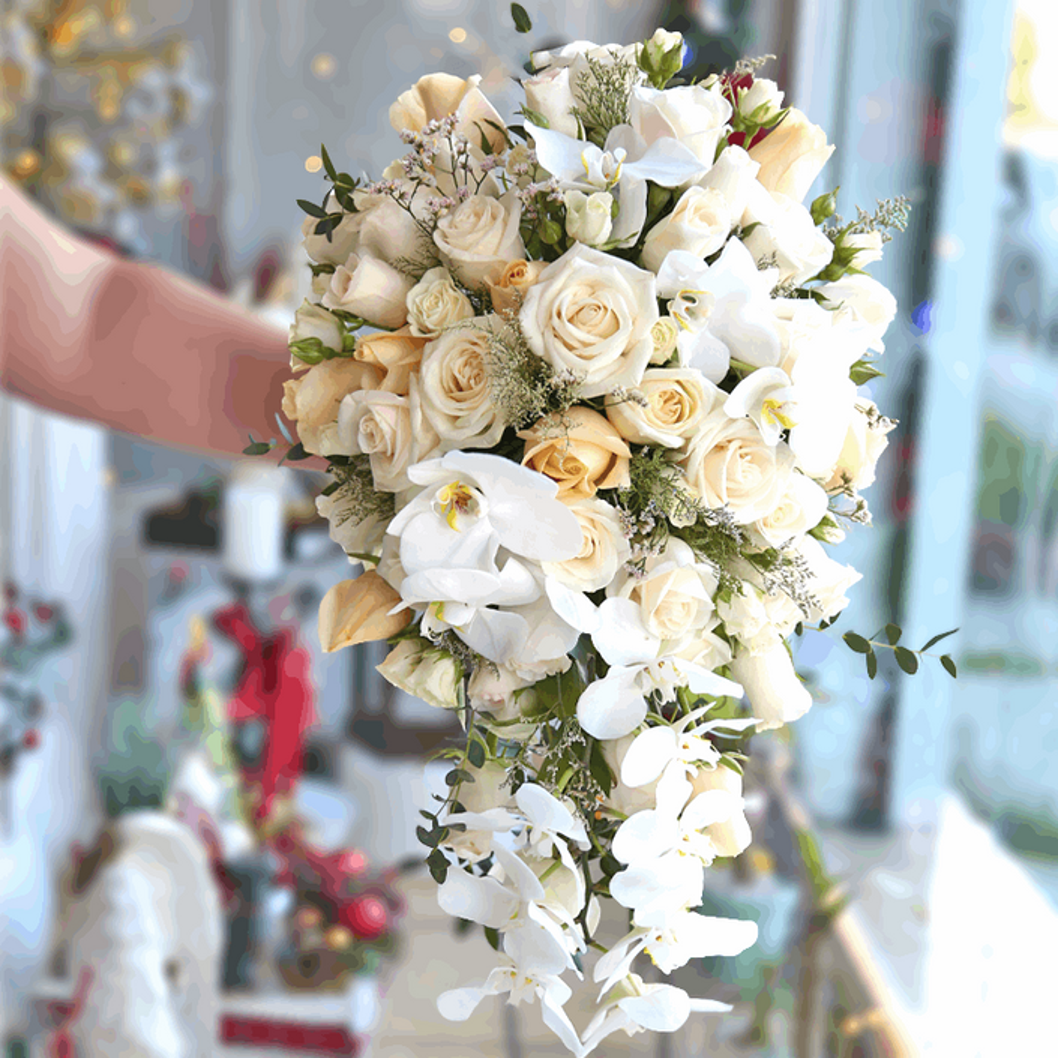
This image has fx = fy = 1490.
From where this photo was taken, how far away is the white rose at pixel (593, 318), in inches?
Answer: ~26.7 inches.
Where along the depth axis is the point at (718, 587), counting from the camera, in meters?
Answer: ~0.726 meters.
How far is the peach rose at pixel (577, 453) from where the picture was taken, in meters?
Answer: ~0.687 meters.
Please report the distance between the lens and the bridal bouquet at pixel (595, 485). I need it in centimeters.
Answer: ~69.9 centimeters.
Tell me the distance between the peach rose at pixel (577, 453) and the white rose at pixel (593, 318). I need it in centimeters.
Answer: ~6.2 centimeters.
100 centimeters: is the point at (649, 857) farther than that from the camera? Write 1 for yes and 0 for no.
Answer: 0
